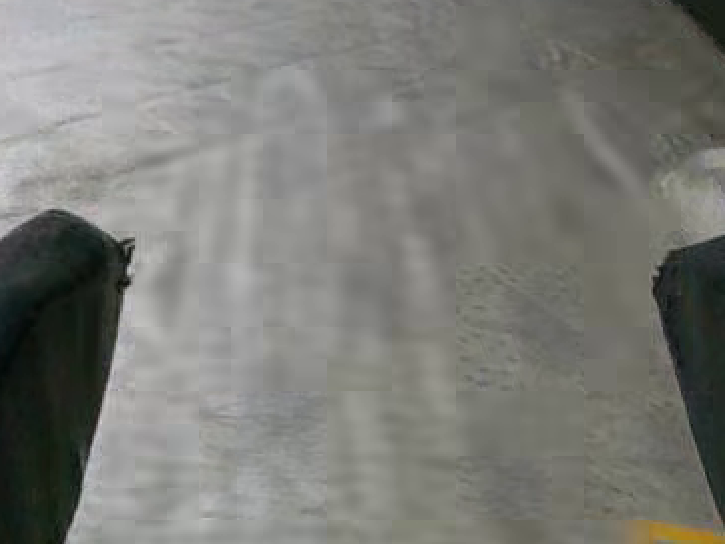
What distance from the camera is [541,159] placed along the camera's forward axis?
910mm

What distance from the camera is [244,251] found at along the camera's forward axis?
0.68 meters

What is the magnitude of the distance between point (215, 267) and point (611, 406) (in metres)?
0.32

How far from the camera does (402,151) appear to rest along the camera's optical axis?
2.812ft

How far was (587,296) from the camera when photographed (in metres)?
0.74

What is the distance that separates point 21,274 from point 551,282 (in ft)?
2.29

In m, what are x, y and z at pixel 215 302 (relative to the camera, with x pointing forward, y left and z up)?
(0.625, 0.113, -0.022)

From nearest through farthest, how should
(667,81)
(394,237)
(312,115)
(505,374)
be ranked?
(505,374)
(394,237)
(312,115)
(667,81)

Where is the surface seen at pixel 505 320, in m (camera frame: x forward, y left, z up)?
(0.687, -0.116, -0.039)

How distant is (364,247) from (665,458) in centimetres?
28.7

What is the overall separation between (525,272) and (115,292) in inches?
26.44

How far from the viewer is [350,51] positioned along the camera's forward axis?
1014 millimetres

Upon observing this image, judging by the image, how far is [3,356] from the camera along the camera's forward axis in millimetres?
66

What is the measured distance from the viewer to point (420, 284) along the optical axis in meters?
0.70

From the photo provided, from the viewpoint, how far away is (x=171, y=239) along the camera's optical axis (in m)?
0.67

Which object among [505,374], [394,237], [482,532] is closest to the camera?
[482,532]

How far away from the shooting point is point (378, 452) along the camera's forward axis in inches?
21.82

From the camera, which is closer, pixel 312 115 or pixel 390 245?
pixel 390 245

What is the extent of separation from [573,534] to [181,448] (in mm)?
254

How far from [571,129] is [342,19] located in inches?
13.38

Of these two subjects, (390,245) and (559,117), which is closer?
(390,245)

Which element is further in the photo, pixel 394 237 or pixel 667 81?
pixel 667 81

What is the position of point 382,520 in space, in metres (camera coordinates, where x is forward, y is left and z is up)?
(0.515, -0.011, -0.151)
